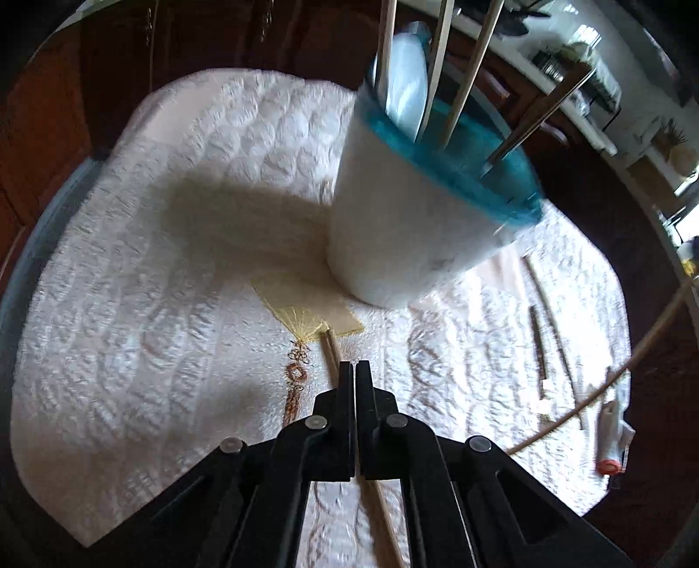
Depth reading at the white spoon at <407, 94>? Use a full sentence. The white spoon at <407, 94> sits 4.4 inches from the camera.
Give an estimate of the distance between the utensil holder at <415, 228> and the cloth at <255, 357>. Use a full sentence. The actual distance between the utensil holder at <415, 228> and the cloth at <255, 357> is close to 4.2 inches.
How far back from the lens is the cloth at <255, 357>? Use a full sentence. From the viewpoint of this photo, the cloth at <255, 357> is 5.6 inches away.
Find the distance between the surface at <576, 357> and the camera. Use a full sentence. The distance from the camera to the surface at <576, 357> is 10.0 inches.
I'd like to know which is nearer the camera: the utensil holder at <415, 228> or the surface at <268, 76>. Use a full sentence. Of the utensil holder at <415, 228> and the surface at <268, 76>, nearest the camera position is the utensil holder at <415, 228>.
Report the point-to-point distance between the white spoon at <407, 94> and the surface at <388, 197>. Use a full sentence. The estimated distance from the surface at <388, 197> to the white spoon at <407, 94> is 2.7 inches.
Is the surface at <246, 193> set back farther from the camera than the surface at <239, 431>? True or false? True.
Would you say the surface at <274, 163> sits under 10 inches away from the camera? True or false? True.
